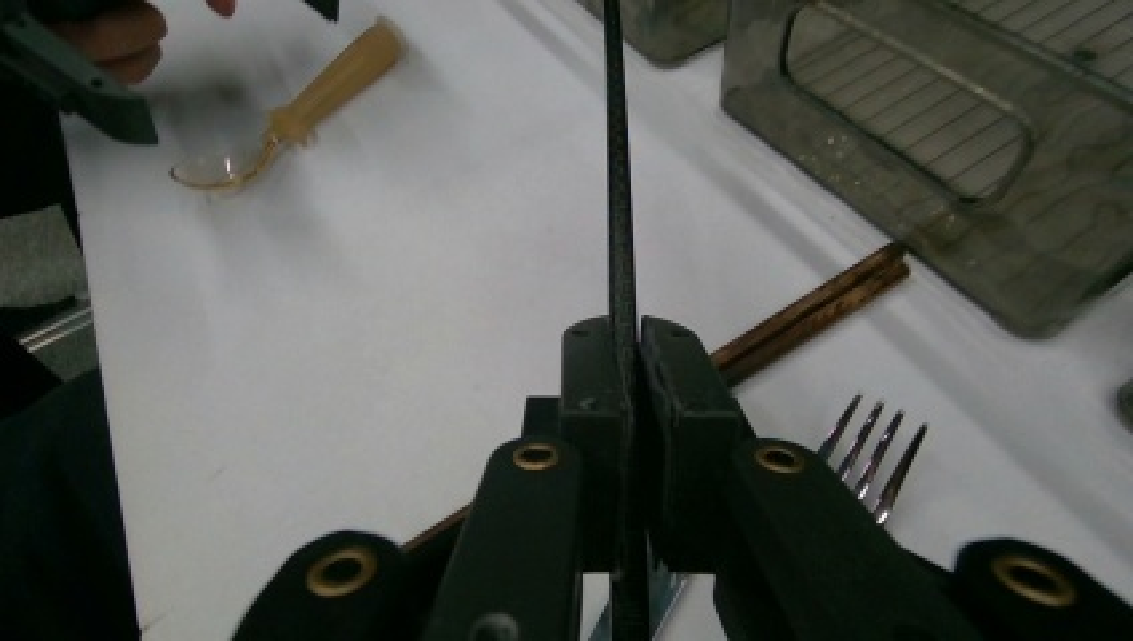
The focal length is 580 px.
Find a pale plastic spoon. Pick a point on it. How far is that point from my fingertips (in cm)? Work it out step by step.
Where the fingertips would meet: at (611, 354), depth ≈ 11.2 cm
Pale plastic spoon: at (223, 172), depth ≈ 26.0 cm
Forward = object depth - fingertip depth = 26.0 - 11.2 = 14.8 cm
Right of the fingertips ≈ -16.3 cm
Down from the fingertips ≈ -7.3 cm
Straight-line distance = √(forward² + right² + down²) = √(14.8² + (-16.3)² + (-7.3)²) = 23.2 cm
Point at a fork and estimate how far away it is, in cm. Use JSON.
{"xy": [664, 599], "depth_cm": 14.3}
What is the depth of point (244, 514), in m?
0.18
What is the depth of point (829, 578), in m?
0.05
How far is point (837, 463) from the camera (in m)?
0.16
